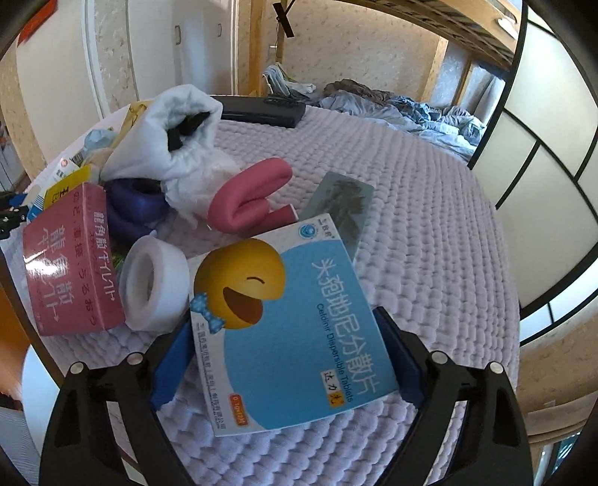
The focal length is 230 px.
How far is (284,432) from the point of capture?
0.100m

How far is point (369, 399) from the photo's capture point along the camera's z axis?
6.9 cm

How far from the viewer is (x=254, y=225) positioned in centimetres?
16.2

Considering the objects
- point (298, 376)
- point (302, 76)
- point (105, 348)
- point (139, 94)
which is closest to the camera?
point (298, 376)

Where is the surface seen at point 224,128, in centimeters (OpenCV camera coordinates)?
(-9.1, -17.2, 27.7)

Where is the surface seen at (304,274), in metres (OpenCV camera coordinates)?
(0.006, 0.010, 0.101)

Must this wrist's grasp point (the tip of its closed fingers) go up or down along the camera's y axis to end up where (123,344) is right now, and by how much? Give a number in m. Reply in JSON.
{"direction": "down", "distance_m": 0.026}

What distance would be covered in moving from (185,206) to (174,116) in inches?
2.71

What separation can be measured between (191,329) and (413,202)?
23.4 cm

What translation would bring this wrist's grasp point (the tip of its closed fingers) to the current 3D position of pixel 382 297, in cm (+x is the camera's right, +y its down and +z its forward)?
(6.4, -0.4, 2.4)

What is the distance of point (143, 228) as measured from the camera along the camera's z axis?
14.5 cm

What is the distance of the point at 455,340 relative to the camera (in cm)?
13.3

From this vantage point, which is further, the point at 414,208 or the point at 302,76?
the point at 302,76

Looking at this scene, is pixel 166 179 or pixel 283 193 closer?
pixel 166 179

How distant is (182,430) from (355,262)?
165 millimetres

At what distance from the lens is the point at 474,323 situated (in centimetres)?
13.9

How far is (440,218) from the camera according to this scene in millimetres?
212

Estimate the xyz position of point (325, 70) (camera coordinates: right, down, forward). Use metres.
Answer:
(0.431, -2.206, 2.136)

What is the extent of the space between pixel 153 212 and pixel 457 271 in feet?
0.856

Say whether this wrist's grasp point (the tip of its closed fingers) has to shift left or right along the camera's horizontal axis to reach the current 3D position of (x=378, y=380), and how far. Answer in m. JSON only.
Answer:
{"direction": "right", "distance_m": 0.032}

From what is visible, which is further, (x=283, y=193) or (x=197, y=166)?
(x=283, y=193)

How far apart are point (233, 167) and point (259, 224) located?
0.186ft

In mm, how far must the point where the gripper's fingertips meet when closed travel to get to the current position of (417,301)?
98

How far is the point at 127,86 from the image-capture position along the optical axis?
2.005 feet

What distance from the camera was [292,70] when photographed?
214.3 centimetres

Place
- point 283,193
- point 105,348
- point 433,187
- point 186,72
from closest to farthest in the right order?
1. point 105,348
2. point 283,193
3. point 433,187
4. point 186,72

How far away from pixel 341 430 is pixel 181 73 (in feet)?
5.728
